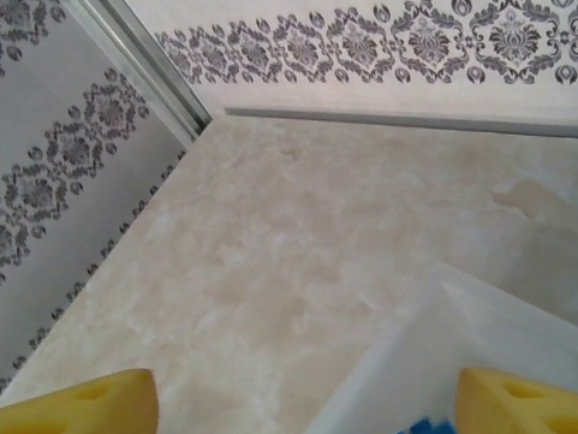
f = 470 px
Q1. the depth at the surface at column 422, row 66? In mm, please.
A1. 356 millimeters

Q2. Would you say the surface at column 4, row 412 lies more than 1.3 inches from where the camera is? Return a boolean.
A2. true

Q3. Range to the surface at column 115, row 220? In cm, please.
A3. 56.6 centimeters

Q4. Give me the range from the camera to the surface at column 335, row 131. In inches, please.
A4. 17.3 inches

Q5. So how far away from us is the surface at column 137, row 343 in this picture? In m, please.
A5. 0.394 meters

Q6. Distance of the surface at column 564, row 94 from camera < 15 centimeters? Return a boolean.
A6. false

